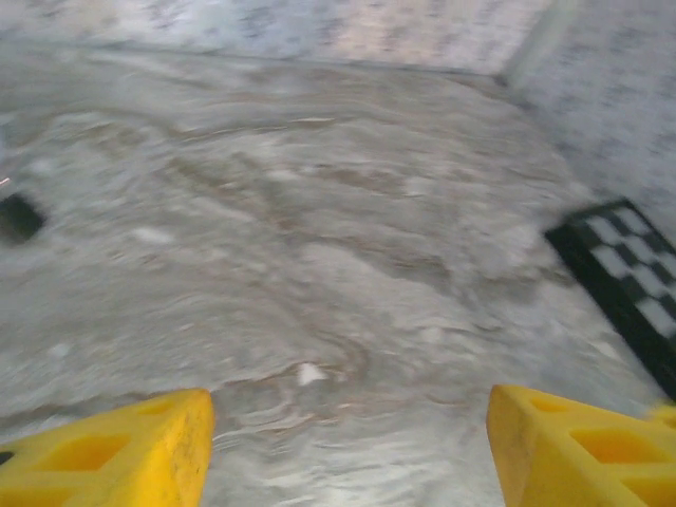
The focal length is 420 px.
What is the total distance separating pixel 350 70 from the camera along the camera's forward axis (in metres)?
0.63

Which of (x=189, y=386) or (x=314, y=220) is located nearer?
(x=189, y=386)

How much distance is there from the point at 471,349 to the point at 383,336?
9.6cm

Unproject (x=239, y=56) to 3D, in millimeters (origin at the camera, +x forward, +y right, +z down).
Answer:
(548, -138, -263)

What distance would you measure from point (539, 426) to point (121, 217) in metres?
0.37

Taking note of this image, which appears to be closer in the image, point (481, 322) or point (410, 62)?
point (481, 322)

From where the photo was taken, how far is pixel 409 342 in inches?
15.30

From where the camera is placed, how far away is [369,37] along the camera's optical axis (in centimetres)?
63.9

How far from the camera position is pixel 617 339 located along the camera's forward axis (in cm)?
49.7

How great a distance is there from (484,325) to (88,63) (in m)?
0.51

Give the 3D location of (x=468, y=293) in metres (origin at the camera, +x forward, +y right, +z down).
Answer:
(0.452, 0.137, 0.042)

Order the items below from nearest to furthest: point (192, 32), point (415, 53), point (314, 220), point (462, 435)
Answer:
point (462, 435) → point (314, 220) → point (192, 32) → point (415, 53)

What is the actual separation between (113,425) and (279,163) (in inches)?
16.18

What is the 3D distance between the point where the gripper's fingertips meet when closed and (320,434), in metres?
0.24

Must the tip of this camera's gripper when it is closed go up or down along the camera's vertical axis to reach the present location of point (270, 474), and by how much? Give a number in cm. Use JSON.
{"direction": "down", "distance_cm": 11.8}

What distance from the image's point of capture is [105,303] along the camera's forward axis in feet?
1.02

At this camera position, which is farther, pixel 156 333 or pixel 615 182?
pixel 615 182

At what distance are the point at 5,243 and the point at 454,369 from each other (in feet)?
1.27

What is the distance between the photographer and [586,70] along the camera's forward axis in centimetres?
73.7

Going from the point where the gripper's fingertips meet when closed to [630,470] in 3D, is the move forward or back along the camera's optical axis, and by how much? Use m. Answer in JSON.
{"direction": "back", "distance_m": 0.035}

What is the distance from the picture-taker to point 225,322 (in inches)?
13.22

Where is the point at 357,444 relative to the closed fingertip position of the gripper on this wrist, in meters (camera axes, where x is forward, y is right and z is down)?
(0.226, 0.010, 0.112)

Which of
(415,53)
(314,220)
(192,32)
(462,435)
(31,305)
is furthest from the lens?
(415,53)

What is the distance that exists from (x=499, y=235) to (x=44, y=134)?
50.4cm

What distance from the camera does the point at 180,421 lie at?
0.250ft

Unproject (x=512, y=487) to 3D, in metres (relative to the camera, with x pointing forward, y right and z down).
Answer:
(0.081, 0.033, 0.046)

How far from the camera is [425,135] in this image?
598mm
